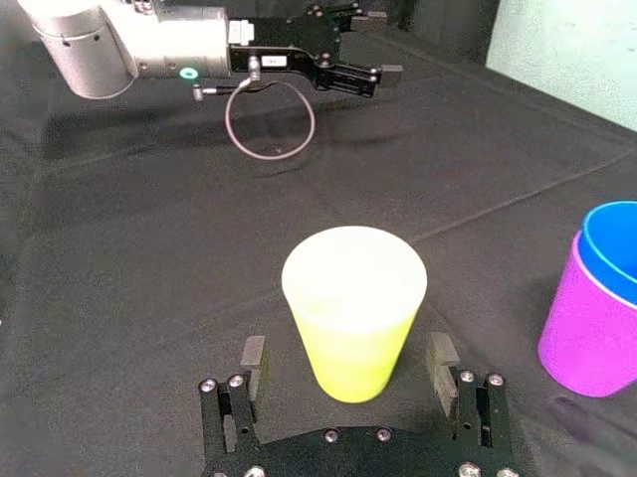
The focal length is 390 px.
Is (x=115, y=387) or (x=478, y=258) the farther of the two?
(x=478, y=258)

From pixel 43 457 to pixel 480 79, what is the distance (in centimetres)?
60.4

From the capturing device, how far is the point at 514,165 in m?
0.380

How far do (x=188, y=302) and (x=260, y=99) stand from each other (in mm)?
336

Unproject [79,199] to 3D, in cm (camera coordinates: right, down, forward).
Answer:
(-22.9, -4.3, 36.6)

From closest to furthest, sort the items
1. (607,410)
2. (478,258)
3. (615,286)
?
1. (615,286)
2. (607,410)
3. (478,258)

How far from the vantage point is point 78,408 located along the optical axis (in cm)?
21.7

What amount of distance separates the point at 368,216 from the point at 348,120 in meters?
0.180

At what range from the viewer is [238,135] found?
0.444 metres

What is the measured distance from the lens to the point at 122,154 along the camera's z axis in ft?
1.392

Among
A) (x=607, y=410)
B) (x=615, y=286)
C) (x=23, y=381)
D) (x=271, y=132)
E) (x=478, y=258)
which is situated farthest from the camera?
(x=271, y=132)

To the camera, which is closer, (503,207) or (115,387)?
(115,387)

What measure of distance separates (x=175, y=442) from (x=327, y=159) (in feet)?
0.942

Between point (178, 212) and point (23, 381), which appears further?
point (178, 212)

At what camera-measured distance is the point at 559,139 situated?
413 mm

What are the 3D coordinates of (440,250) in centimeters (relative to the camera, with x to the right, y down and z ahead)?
(9.0, 0.5, 29.9)

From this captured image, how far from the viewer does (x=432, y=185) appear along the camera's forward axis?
0.362 meters

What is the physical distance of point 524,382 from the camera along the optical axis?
0.719 ft

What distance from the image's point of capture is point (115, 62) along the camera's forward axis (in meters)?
0.324

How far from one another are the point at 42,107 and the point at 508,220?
0.590 metres

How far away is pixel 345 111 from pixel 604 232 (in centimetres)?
34.7

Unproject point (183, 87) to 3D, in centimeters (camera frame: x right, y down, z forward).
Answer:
(-19.8, -22.5, 55.7)

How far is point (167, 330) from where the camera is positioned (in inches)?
10.01
